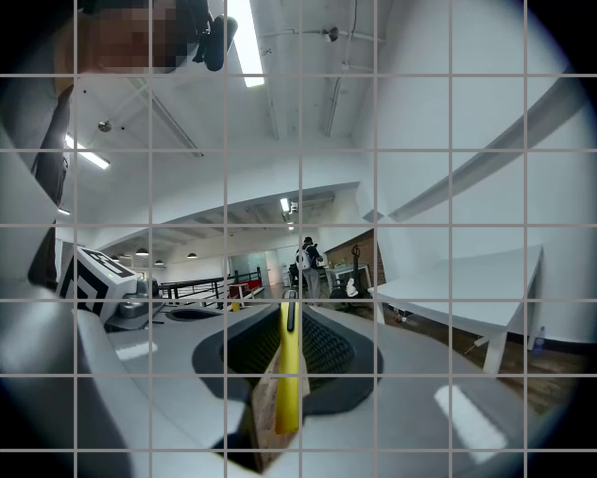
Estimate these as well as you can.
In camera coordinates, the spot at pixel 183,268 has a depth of 5.4 meters.
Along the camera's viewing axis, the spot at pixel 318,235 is 6.1 meters out.
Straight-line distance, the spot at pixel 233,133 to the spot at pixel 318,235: 4.8 meters.
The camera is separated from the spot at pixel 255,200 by 2.1 meters.
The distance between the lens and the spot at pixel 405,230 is 1.7 meters.
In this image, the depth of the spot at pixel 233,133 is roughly 2.0 meters.
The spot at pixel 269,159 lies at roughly 2.1 meters from the camera.
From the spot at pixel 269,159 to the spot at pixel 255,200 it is 0.7 meters.
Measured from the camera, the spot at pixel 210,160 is 2.1 meters away.
